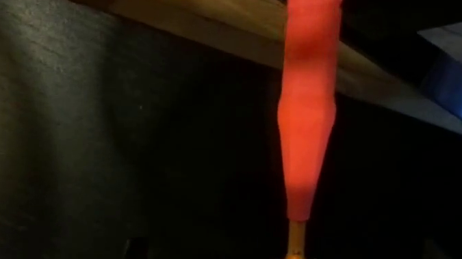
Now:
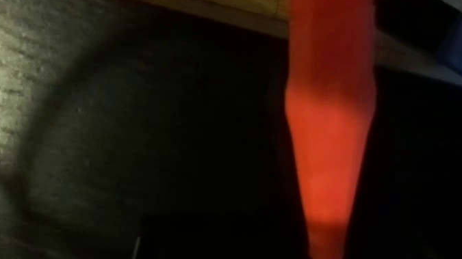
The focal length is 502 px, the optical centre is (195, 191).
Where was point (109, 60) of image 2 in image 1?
[158, 75]
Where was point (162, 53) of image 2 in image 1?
[194, 73]
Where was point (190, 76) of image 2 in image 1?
[211, 89]
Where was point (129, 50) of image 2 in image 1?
[172, 70]
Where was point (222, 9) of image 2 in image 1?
[232, 30]
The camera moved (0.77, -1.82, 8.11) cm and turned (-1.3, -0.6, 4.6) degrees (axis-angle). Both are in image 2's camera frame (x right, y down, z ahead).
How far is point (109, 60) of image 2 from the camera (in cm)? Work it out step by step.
In image 1: (158, 75)
Lens distortion: small
With the camera's turn undone = (158, 75) rotated by (1.3, 0.6, -4.6) degrees = (153, 66)
Shift in x = 153 − 109 = 44 px
Pixels from centre = 153 − 195 = -42 px
Depth = (focal length × move right − pixels from centre × move ahead) / shift = (502 × 0.77 − (-42) × 8.11) / 44 = (386.54 − (-340.62)) / 44 = 727.16 / 44 = 16.5 cm
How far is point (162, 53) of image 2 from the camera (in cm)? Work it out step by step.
In image 1: (194, 73)
Lens distortion: small
With the camera's turn undone = (194, 73) rotated by (1.3, 0.6, -4.6) degrees = (189, 61)
Shift in x = 189 − 162 = 27 px
Pixels from centre = 189 − 195 = -6 px
Depth = (focal length × move right − pixels from centre × move ahead) / shift = (502 × 0.77 − (-6) × 8.11) / 27 = (386.54 − (-48.66)) / 27 = 435.2 / 27 = 16.1 cm
